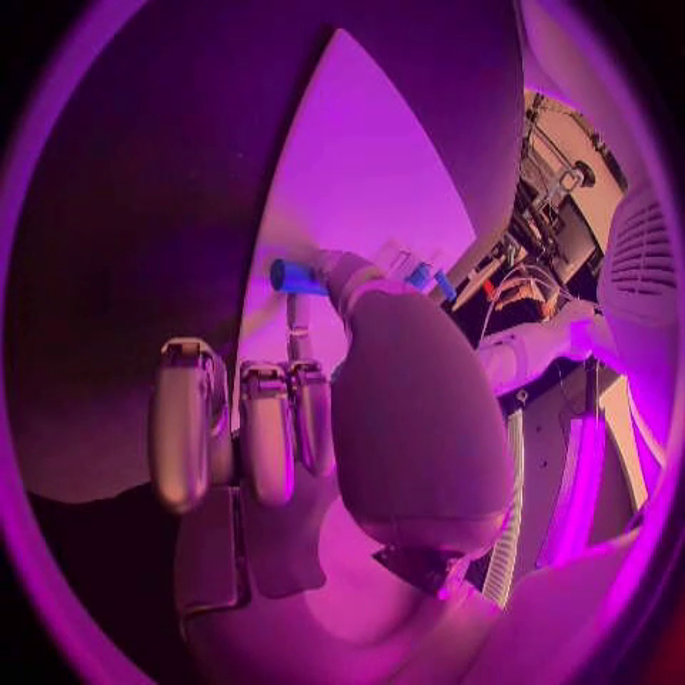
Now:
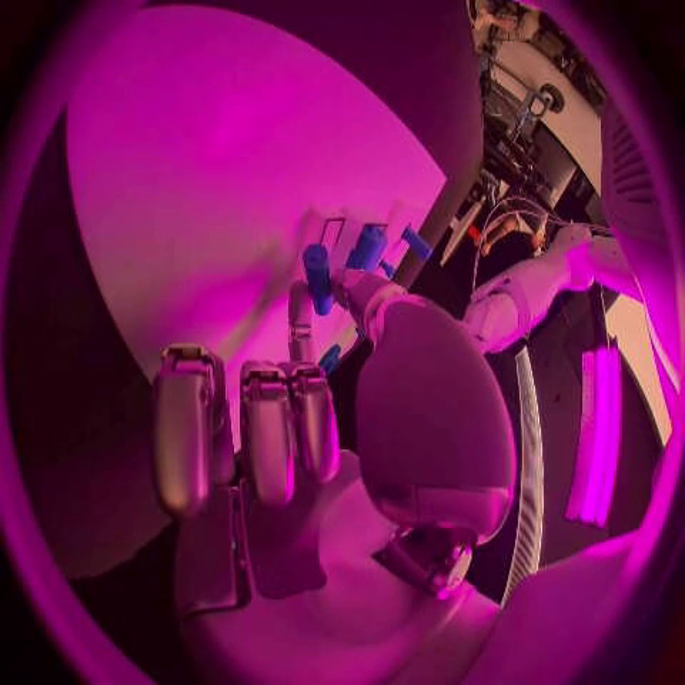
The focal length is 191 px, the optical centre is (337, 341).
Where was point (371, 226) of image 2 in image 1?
[423, 264]
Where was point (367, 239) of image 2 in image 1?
[419, 273]
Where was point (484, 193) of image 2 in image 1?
[504, 253]
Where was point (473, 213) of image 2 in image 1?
[491, 269]
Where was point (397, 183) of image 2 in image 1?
[442, 235]
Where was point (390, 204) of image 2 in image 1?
[433, 249]
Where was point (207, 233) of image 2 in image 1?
[336, 230]
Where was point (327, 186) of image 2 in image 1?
[404, 227]
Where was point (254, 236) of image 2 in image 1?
[357, 245]
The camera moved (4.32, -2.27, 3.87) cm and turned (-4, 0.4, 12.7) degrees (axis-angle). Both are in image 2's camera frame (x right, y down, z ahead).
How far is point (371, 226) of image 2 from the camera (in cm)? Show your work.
In image 1: (423, 264)
Lens distortion: too large to triangulate
Depth by eye ≈ 13.5 cm
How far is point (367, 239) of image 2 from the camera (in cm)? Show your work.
In image 1: (419, 273)
Lens distortion: too large to triangulate
Depth by eye ≈ 13.3 cm
